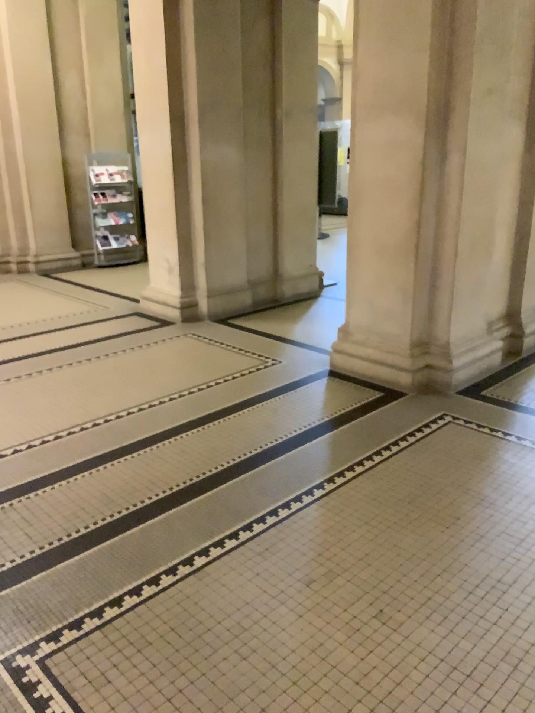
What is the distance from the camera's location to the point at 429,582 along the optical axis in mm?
2223

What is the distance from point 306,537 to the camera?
2498 mm

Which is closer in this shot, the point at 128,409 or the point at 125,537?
the point at 125,537

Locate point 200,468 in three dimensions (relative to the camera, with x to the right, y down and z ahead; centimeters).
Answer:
(-34, 62, 308)

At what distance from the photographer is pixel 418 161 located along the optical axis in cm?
371

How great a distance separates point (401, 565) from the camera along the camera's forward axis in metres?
2.32

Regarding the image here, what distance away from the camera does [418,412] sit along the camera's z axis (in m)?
3.71

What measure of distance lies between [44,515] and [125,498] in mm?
356

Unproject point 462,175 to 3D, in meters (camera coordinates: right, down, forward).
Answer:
(1.24, -1.09, 3.77)

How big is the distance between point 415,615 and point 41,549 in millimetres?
1467

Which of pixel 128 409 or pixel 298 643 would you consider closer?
pixel 298 643

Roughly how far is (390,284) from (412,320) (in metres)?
0.29

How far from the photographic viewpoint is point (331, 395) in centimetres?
400

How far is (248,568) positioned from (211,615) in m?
0.28

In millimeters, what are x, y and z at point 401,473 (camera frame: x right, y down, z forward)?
(674, 624, 2988)

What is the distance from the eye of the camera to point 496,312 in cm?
452

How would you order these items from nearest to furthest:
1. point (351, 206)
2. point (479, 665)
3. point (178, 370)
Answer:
point (479, 665)
point (351, 206)
point (178, 370)

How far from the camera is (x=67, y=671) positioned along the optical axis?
1852 mm

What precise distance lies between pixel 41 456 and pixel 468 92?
325 cm

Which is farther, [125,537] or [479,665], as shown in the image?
[125,537]

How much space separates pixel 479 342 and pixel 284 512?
2.37 meters

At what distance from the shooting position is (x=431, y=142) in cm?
371

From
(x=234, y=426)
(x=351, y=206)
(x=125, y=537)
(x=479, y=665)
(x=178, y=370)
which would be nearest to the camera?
(x=479, y=665)
